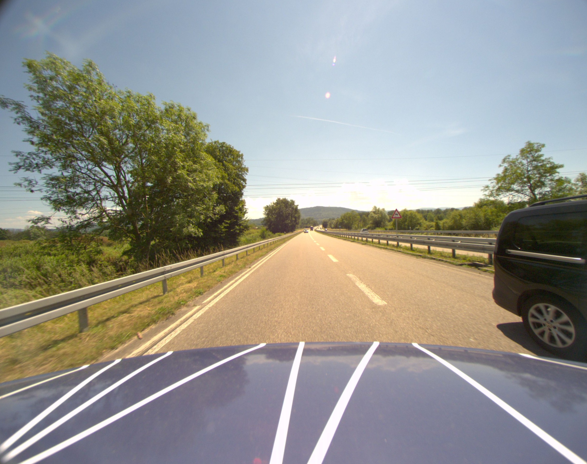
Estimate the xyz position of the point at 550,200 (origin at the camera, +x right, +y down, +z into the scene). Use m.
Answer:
(28.05, -3.46, 22.87)

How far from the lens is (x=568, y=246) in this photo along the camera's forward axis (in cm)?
318

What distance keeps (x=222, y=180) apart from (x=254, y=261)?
329 inches

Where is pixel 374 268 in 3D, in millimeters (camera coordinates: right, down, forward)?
(3362, 1515, 8927)

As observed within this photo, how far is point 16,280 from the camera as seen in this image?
49.5 ft

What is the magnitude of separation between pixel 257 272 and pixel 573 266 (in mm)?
8280

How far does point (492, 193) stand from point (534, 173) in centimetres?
680

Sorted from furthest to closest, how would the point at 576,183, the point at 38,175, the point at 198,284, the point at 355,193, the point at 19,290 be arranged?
the point at 355,193, the point at 576,183, the point at 19,290, the point at 38,175, the point at 198,284

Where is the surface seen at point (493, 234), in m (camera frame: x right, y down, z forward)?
(3.08, 0.04, 3.26)

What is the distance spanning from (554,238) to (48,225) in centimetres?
1499

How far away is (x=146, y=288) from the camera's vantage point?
4786 mm

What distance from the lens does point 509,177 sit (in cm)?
2587

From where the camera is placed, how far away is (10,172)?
805 centimetres

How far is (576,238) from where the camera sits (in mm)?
2777

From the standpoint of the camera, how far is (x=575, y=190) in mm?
20790

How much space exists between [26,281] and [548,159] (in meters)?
51.0

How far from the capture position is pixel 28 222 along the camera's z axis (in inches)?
353

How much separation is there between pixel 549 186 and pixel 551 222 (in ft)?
128

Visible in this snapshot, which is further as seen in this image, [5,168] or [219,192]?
[219,192]

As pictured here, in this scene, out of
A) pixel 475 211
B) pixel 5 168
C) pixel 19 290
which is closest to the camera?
pixel 5 168

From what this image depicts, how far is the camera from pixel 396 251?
1407 centimetres

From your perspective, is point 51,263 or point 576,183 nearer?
point 51,263

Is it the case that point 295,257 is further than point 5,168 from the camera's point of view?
Yes
